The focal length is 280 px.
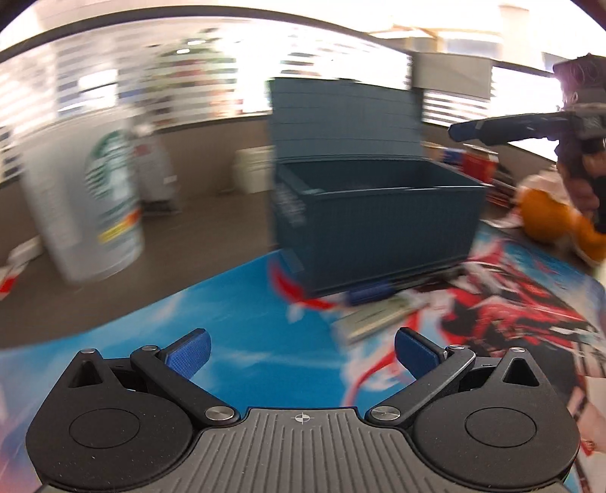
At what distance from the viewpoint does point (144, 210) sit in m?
0.399

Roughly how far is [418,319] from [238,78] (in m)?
0.486

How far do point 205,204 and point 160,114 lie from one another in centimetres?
17.8

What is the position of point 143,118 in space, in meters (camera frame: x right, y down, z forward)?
(-0.204, -0.182, 0.284)

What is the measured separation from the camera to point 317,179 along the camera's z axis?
1.018 ft

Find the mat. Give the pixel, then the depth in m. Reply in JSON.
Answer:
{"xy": [227, 315], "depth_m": 0.229}

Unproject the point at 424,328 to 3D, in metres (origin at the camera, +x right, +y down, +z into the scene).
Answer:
(0.100, 0.056, 0.217)

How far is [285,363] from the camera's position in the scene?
19.0 centimetres

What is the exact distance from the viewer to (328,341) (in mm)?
208

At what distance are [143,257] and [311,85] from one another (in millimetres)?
289

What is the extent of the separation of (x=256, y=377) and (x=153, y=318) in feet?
0.365

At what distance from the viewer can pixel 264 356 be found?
19.5cm

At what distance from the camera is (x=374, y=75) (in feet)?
1.940

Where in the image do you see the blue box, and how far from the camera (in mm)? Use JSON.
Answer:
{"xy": [379, 224], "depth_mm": 235}

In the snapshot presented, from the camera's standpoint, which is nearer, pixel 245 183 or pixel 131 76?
pixel 131 76

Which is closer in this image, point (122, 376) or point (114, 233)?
point (122, 376)

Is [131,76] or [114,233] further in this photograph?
[131,76]

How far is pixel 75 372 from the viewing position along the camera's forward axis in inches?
2.55

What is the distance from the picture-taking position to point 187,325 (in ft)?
0.705
